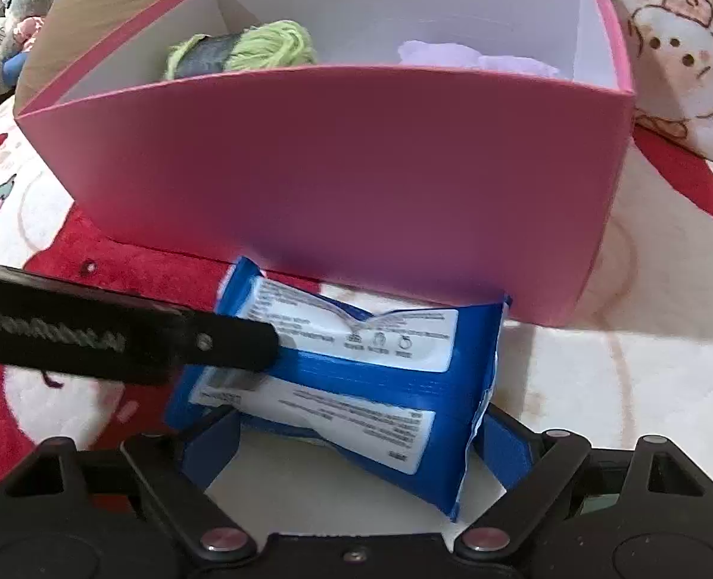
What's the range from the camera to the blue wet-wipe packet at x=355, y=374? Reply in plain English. I'd say 14.1 centimetres.
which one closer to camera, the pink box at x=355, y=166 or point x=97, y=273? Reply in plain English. Should be the pink box at x=355, y=166.
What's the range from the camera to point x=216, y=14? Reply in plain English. Close to 29.3 centimetres.
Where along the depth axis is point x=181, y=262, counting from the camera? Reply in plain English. About 22.1 centimetres.
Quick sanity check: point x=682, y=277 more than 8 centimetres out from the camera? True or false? true
